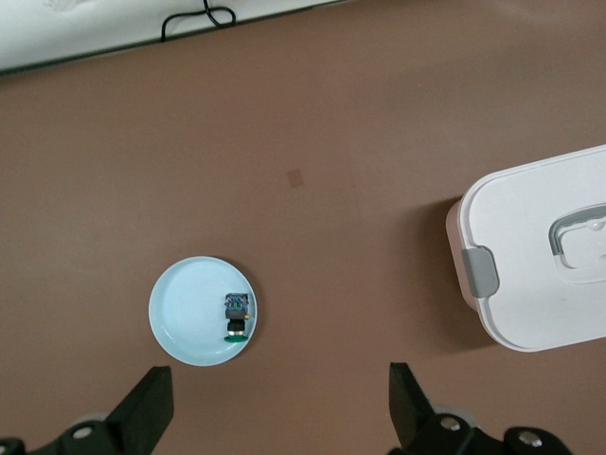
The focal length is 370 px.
To pick up the light blue plate located at (x=187, y=321), how wide is it across? Roughly is fine. 7 in
Tell me the distance from the viewpoint to the light blue plate located at (x=187, y=321). Roughly is fine. 25 in
